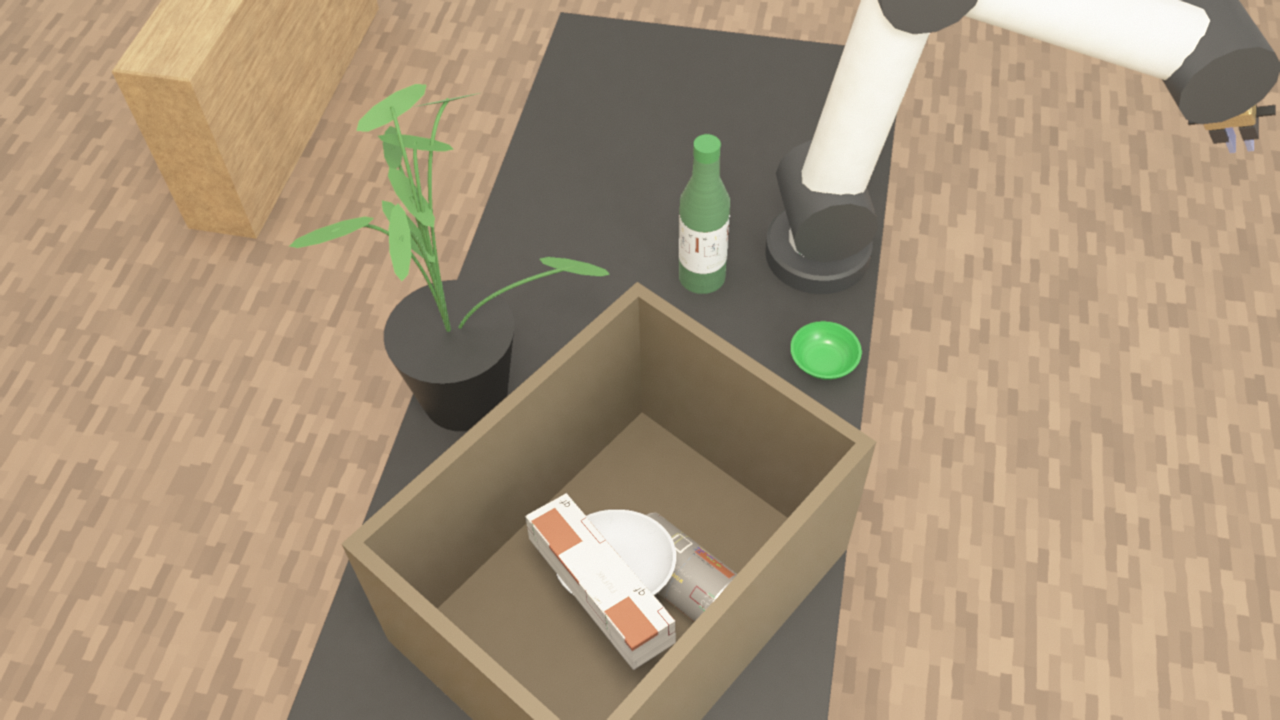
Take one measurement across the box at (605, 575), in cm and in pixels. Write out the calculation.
Real size ≈ 5.5 cm
Endpoints: (577, 598), (623, 561)
Apparent size = √((623 − 577)² + (598 − 561)²) = 59 px
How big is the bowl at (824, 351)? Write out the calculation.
Real size ≈ 8.3 cm
Endpoints: (791, 351), (860, 351)
Apparent size = 860 − 791 = 69 px
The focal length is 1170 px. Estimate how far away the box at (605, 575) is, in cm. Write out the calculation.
Distance from the camera = focal length × real size / apparent size = 1170 × 5.5 / 59 = 109.1 cm
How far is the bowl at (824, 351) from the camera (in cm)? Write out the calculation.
Distance from the camera = focal length × real size / apparent size = 1170 × 8.3 / 69 = 140.7 cm
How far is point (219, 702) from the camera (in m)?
1.876
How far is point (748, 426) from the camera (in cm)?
122.1
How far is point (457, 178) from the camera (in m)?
2.558
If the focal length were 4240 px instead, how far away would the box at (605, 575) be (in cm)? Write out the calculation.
Distance from the camera = focal length × real size / apparent size = 4240 × 5.5 / 59 = 395.3 cm
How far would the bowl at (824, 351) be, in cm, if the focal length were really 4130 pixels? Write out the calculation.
Distance from the camera = focal length × real size / apparent size = 4130 × 8.3 / 69 = 496.8 cm
